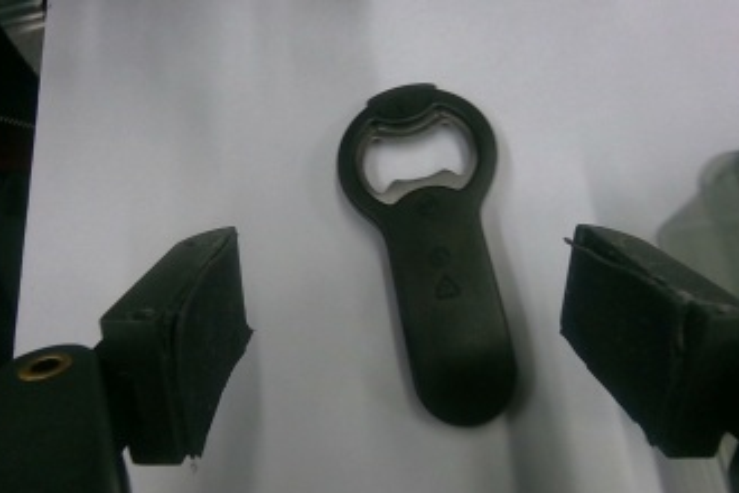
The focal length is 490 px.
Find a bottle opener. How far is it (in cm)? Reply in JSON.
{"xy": [435, 278], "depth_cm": 12.9}
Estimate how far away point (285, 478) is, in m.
0.129
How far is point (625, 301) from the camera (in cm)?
8.1
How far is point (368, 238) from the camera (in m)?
0.145
